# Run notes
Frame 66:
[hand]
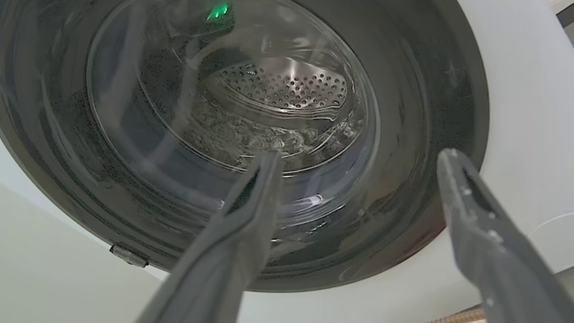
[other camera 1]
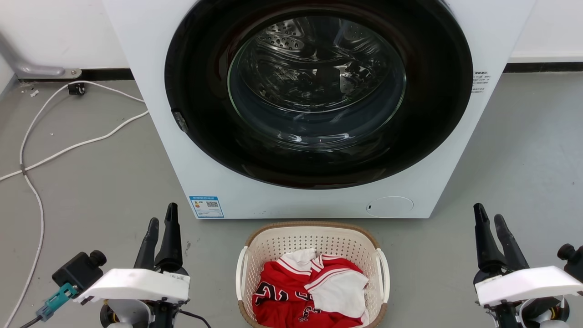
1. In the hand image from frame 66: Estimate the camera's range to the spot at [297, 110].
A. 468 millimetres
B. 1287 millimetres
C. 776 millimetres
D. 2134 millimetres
A
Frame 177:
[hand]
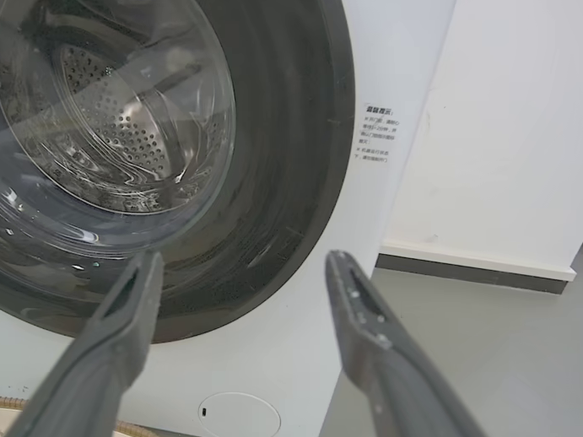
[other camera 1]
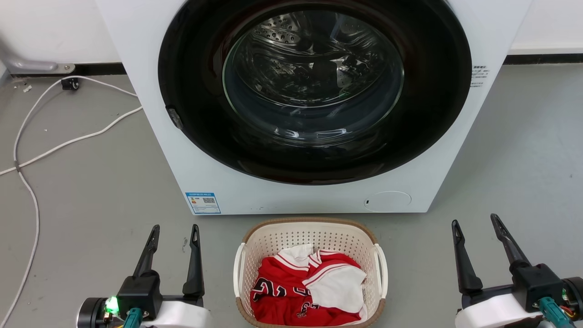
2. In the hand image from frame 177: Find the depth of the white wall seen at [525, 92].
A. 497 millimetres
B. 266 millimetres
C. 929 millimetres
C
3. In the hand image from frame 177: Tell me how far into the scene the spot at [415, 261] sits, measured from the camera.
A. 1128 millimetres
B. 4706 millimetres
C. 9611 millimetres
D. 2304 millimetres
A
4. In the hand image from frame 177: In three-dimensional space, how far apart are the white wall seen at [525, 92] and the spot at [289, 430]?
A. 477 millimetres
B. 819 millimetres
B
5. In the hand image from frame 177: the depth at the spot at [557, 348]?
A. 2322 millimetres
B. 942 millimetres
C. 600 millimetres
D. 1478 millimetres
B
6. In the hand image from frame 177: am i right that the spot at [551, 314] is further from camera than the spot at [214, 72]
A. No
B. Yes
B
